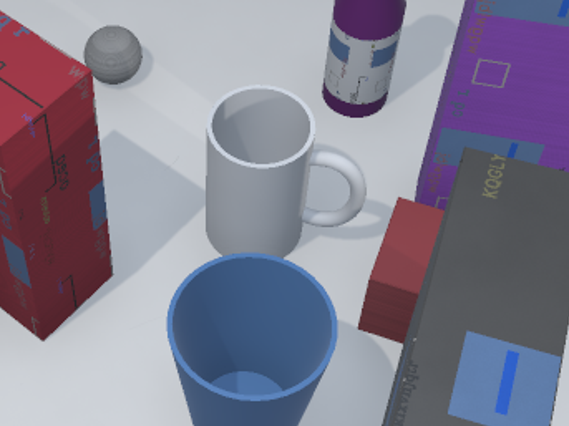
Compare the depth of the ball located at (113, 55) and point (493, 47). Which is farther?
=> the ball located at (113, 55)
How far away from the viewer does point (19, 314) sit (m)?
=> roughly 0.706 metres
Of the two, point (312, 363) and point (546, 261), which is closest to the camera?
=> point (546, 261)
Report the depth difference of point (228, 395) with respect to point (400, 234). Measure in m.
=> roughly -0.127 metres
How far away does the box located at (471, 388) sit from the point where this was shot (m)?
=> roughly 0.489 metres
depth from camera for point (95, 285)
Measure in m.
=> roughly 0.730 metres
